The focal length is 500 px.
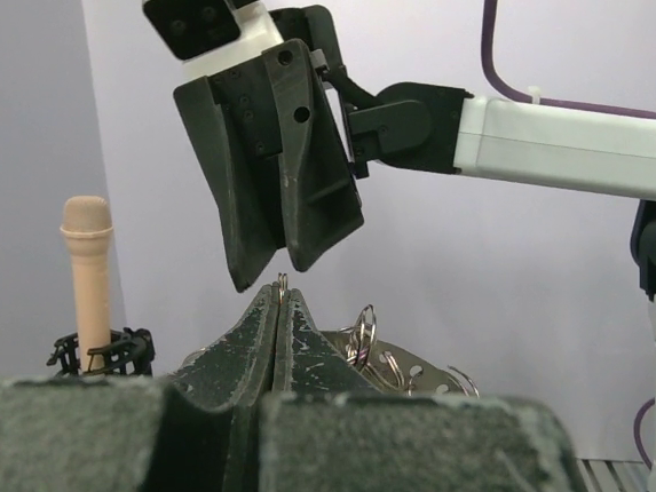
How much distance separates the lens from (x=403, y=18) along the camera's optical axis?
0.67m

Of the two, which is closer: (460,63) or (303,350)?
(303,350)

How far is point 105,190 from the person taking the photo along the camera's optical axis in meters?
0.81

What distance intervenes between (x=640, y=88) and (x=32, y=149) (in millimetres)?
809

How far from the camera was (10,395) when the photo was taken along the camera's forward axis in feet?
0.11

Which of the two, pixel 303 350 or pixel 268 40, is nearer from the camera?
pixel 303 350

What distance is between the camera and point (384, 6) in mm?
672

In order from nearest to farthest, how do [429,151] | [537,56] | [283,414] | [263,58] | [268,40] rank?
[283,414], [263,58], [268,40], [429,151], [537,56]

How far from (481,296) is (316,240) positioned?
1.811 feet

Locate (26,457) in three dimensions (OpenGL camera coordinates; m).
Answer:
(-0.019, -0.013, -0.030)

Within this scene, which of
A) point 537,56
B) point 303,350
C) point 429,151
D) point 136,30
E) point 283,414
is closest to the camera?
point 283,414

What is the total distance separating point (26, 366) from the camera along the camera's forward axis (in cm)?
63.9

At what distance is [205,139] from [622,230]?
2.029 feet

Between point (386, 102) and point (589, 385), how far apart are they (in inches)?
23.15

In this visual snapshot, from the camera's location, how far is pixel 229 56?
268 mm

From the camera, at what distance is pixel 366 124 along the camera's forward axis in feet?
1.04

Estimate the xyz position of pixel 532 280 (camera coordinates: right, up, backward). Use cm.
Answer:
(28.5, -4.8, -70.3)

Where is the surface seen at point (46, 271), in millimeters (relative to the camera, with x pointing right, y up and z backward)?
(-397, -36, -674)

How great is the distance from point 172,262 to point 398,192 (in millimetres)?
388

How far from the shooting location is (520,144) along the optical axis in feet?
1.10

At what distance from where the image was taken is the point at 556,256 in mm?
691

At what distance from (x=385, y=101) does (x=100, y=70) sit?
2.070ft

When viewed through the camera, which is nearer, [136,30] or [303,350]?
[303,350]
